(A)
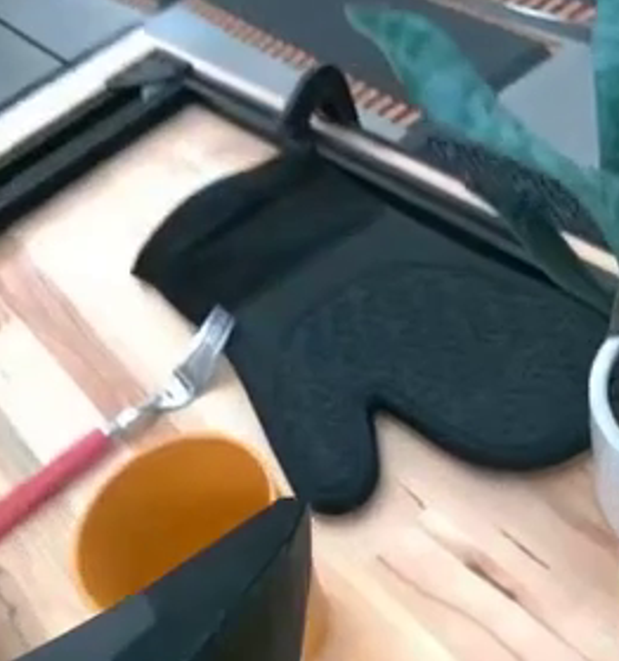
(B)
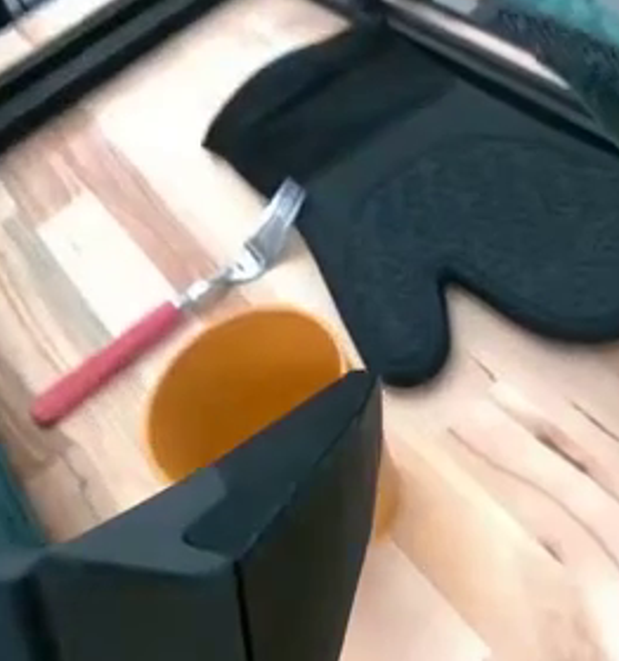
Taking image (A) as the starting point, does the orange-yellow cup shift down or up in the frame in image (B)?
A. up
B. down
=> A. up
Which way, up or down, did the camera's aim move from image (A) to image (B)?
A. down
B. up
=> A. down
